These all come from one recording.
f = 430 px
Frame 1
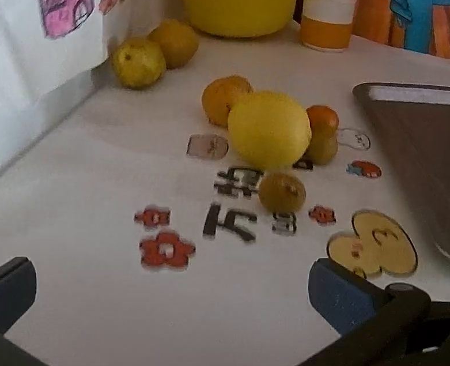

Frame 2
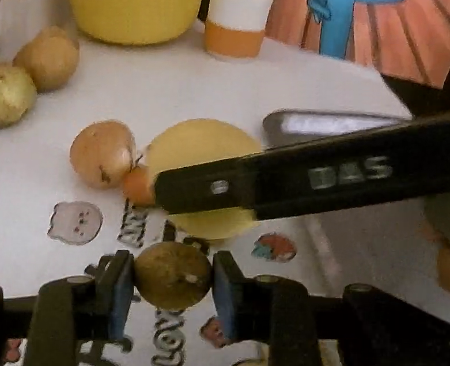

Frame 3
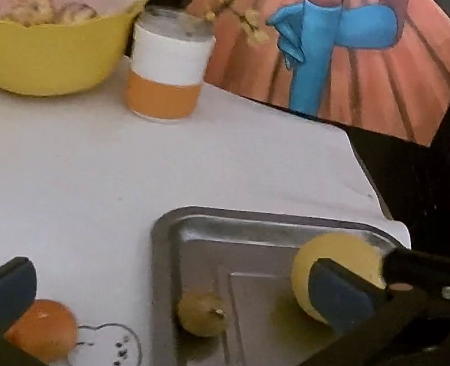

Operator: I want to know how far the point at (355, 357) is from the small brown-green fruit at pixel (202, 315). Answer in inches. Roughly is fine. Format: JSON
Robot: {"answer_in": 6}
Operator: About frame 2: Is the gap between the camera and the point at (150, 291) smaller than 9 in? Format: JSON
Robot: {"answer": true}
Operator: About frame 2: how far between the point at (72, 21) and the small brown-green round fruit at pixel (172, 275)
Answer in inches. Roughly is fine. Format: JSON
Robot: {"answer_in": 21}
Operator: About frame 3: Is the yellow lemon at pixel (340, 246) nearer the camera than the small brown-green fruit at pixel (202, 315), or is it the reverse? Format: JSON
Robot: {"answer": "small brown-green fruit"}
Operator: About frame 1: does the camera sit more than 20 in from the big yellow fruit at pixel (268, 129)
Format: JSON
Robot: {"answer": false}
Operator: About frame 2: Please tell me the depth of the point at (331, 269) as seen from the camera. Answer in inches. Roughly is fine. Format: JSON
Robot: {"answer_in": 10}
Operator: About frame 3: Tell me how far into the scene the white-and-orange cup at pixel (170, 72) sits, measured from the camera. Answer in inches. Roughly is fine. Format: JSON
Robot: {"answer_in": 16}
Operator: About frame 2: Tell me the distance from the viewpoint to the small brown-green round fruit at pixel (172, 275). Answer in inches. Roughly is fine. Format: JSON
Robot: {"answer_in": 5}
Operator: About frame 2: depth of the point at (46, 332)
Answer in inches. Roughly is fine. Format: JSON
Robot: {"answer_in": 3}
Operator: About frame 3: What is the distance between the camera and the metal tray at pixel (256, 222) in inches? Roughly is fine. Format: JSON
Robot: {"answer_in": 12}
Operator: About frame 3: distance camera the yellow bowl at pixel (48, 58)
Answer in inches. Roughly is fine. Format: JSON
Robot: {"answer_in": 14}
